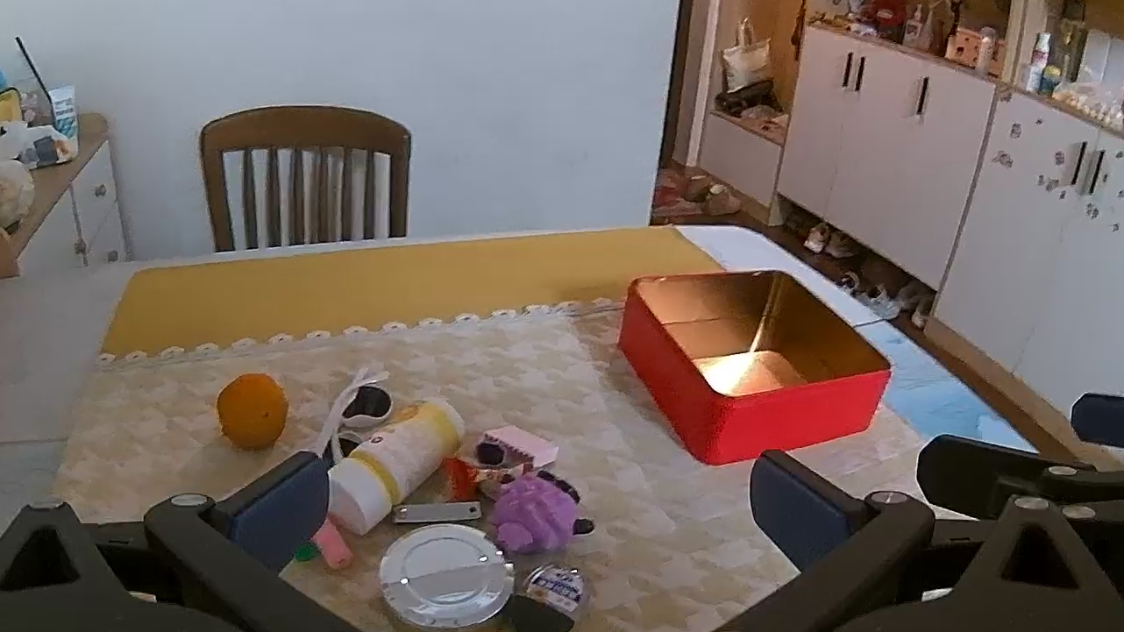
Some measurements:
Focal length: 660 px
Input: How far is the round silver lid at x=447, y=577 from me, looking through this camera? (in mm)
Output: 340
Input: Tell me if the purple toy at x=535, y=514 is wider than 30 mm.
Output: yep
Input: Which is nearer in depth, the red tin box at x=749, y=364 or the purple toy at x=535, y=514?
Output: purple toy
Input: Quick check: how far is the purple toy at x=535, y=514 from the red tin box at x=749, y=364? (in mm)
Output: 331
